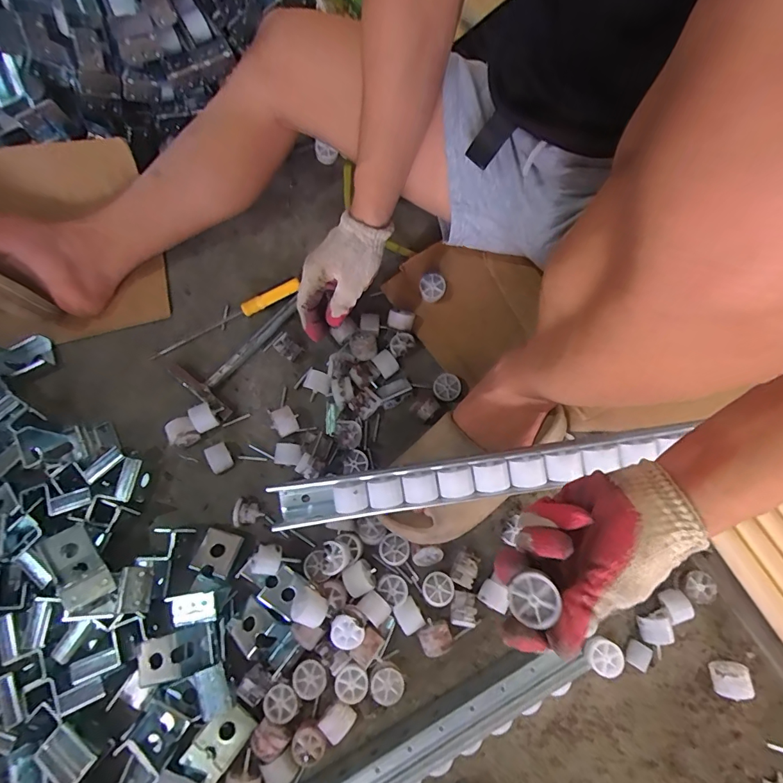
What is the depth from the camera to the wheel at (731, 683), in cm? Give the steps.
Edges: (711, 680), (751, 680)
Real size across the view ≈ 4.4 cm
Size in pixels = 751 - 711 = 40 px
Focal length ≈ 430 px
Depth = focal length × real size / size in pixels = 430 × 4.4 / 40 = 47.3 cm
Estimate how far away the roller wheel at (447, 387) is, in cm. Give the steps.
Edges: (447, 372), (447, 402)
Real size across the view ≈ 3.9 cm
Size in pixels = 402 - 372 = 30 px
Depth = focal length × real size / size in pixels = 430 × 3.9 / 30 = 55.9 cm
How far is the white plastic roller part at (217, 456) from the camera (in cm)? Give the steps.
Edges: (212, 445), (225, 472)
Real size across the view ≈ 3.7 cm
Size in pixels = √((225 - 212)² + (472 - 445)²) = 30 px
Depth = focal length × real size / size in pixels = 430 × 3.7 / 30 = 53.0 cm
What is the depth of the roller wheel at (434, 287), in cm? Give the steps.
Edges: (432, 272), (432, 303)
Real size across the view ≈ 4.2 cm
Size in pixels = 303 - 272 = 31 px
Depth = focal length × real size / size in pixels = 430 × 4.2 / 31 = 58.3 cm
